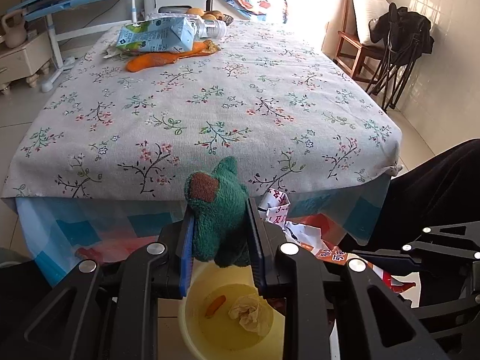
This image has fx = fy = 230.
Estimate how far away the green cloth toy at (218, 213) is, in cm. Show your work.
Physical span ≈ 2.5 cm
Endpoints: (195, 216), (245, 210)
Span in pixels = sqrt((245 - 195)^2 + (216 - 210)^2) = 50 px
Depth = focal length * physical span / span in pixels = 230 * 2.5 / 50 = 11.5 cm
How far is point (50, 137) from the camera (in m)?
0.20
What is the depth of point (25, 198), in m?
0.18
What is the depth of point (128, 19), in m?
1.22
